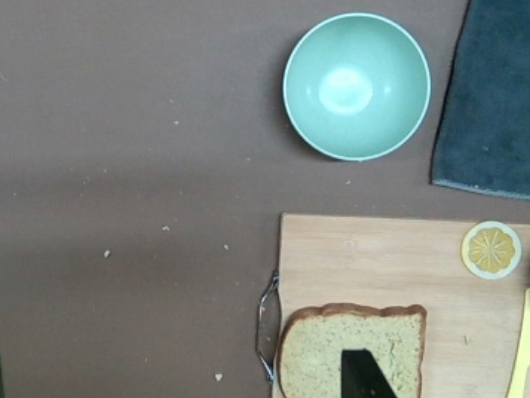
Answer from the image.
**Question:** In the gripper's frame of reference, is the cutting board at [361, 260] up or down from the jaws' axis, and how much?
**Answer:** Down by 95 millimeters

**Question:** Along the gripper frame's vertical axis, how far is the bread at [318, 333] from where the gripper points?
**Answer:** Down by 160 millimeters

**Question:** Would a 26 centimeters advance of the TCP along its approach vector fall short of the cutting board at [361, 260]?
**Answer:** Yes

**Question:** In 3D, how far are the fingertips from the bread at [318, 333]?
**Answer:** 422 millimeters

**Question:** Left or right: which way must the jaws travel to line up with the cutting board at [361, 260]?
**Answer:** Right

